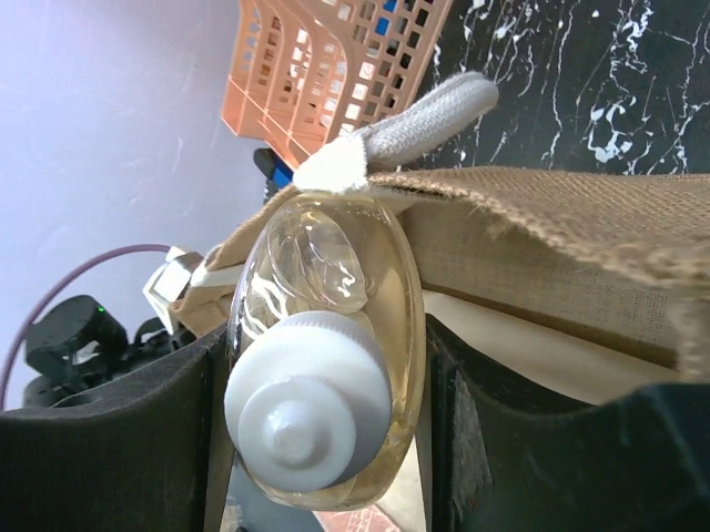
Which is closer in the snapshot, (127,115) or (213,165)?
(127,115)

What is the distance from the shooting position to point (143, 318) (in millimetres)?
766

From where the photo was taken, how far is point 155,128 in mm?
688

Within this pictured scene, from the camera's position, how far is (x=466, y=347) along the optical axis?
0.347 feet

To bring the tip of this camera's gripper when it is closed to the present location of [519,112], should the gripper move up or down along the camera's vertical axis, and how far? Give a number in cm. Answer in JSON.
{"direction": "up", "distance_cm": 15.0}

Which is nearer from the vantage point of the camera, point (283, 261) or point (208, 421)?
point (208, 421)

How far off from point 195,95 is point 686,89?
66.1 cm

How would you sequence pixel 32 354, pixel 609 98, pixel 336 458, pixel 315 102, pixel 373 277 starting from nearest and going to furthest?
1. pixel 336 458
2. pixel 373 277
3. pixel 609 98
4. pixel 32 354
5. pixel 315 102

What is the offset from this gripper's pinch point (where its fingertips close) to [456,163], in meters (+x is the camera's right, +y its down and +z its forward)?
(0.106, -0.120, 0.274)

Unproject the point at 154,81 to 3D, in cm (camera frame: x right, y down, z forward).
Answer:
(-31.0, -29.1, 66.7)

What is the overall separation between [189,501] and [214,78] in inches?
29.65

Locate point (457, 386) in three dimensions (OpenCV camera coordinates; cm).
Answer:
(2.0, 2.3, 8.5)

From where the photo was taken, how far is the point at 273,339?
8.7cm

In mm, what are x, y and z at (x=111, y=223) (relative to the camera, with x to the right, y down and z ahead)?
(-391, -75, 694)

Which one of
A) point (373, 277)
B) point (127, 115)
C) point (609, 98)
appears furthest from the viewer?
point (127, 115)

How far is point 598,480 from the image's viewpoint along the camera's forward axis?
44 mm

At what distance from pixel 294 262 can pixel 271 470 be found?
0.180ft

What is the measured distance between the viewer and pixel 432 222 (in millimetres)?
442

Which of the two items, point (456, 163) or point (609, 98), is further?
point (456, 163)

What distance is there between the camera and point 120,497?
6.2cm

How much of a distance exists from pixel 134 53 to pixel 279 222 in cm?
67.9

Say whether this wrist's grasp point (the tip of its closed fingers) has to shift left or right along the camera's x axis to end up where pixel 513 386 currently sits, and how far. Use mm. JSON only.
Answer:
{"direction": "right", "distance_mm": 38}

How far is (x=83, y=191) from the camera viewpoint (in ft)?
2.16

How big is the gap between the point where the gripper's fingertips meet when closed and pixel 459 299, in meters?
0.28

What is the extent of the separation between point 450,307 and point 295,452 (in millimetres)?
335

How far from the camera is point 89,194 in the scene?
0.66 meters

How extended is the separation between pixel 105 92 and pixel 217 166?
0.20 metres
